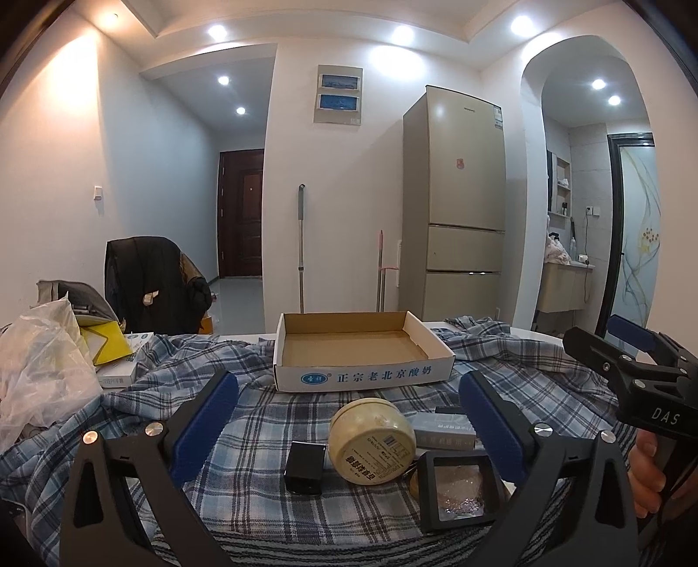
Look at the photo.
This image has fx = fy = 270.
What distance is the cloth at (244,436) from the camera at, in cm? About 23.9cm.
Measure the round tin at (371,441) to the spot at (572,362), straight line. (Unit: cm) About 36.7cm.
Which is farther out, the box at (361,349) or the spot at (199,212)? The spot at (199,212).
How far into the scene is the round tin at (371,441), counting from the camera, in cm? About 17.6cm.
